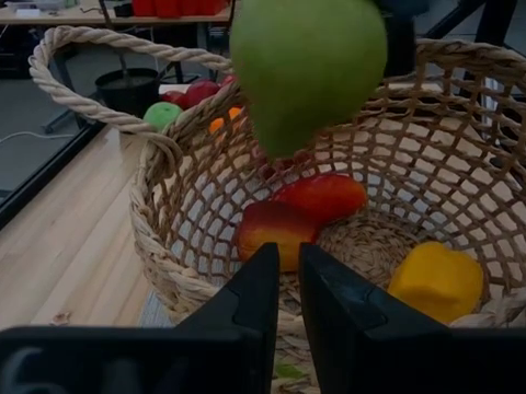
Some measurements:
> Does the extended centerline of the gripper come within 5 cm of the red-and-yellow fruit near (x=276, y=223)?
Nope
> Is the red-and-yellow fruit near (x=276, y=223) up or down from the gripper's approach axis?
down
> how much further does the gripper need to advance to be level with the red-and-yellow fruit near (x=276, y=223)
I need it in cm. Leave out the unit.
18.7
